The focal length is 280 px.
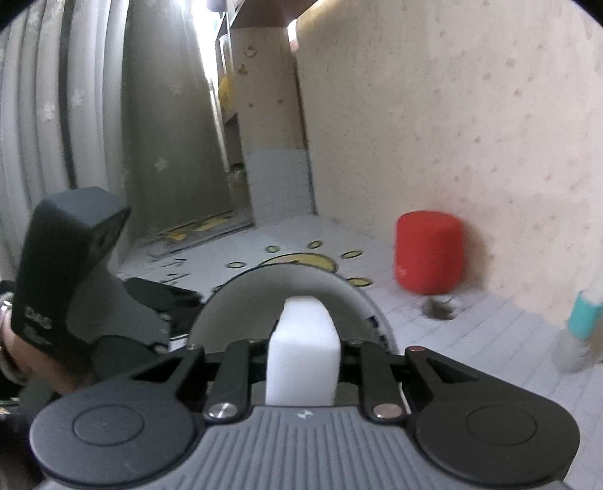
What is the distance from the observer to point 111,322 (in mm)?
118

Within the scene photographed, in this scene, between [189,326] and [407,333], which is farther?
[407,333]

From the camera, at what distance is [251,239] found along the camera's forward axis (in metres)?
0.53

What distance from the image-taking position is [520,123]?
0.17 m

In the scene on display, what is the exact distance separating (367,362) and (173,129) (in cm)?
75.6

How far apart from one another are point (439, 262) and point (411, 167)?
0.14 metres

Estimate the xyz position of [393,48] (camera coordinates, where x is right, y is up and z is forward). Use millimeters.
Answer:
(111, 263, 261)

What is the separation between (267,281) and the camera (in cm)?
14.1

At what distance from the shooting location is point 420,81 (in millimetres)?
251

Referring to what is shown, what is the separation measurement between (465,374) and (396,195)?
0.34 metres

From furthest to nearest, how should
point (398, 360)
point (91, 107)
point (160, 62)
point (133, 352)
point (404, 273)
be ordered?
point (160, 62), point (91, 107), point (404, 273), point (133, 352), point (398, 360)

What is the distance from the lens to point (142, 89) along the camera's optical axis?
0.54 m

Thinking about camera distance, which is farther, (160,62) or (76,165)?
(160,62)

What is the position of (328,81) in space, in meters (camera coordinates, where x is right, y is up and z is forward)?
(0.042, 0.311, 0.416)

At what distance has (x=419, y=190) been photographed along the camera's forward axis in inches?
12.75

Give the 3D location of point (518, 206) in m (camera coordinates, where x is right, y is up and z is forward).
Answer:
(0.199, 0.050, 0.201)

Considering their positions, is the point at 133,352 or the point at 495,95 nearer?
the point at 133,352

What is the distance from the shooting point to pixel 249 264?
1.375ft

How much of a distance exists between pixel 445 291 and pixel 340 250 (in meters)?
0.18

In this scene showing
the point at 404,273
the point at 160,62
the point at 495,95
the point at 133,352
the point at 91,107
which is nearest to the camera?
the point at 133,352

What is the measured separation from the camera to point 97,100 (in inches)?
15.35

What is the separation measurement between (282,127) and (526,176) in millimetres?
484

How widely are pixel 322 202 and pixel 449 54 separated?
41.3 cm
